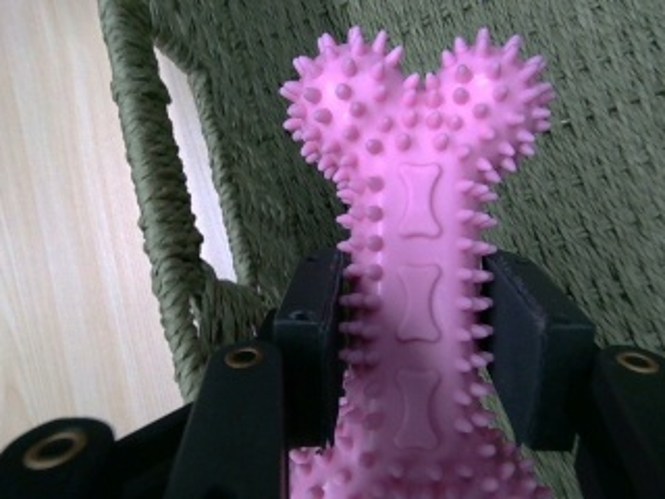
camera depth of the pink spiky bone-shaped toy at column 412, row 208: 74 mm.
d(the surface at column 499, row 356, the surface at column 171, row 379): 198 mm.
3D dist the surface at column 34, row 238 to the surface at column 636, row 80: 322 mm.
